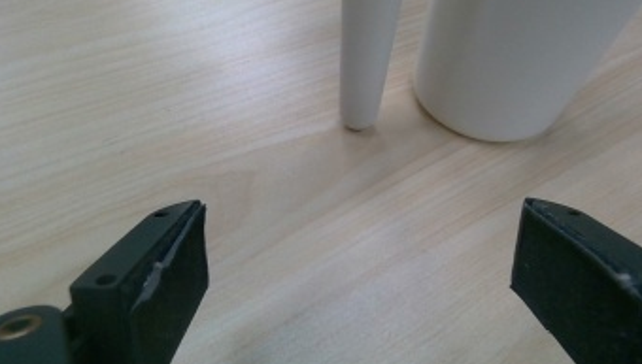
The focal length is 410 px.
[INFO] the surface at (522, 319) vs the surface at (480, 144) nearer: the surface at (522, 319)
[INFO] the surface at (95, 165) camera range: 7 in
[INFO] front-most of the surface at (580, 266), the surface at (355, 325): the surface at (580, 266)
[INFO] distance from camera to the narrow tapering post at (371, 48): 6 in
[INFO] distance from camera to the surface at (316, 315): 5 in
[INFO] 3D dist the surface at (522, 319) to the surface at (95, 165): 7 in
